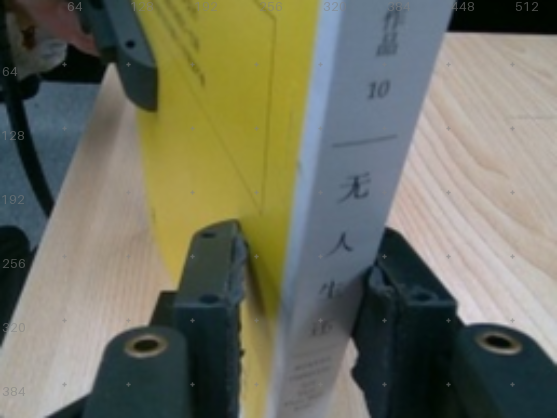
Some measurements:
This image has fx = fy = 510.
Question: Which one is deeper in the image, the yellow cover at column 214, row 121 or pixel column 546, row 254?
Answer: pixel column 546, row 254

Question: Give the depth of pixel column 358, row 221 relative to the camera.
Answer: 7.9 centimeters

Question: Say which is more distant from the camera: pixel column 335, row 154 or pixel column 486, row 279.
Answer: pixel column 486, row 279

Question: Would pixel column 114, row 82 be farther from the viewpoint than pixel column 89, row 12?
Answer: yes

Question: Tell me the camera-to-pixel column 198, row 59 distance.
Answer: 10.4 centimeters

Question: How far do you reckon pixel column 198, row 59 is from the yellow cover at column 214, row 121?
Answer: 1.3 centimeters

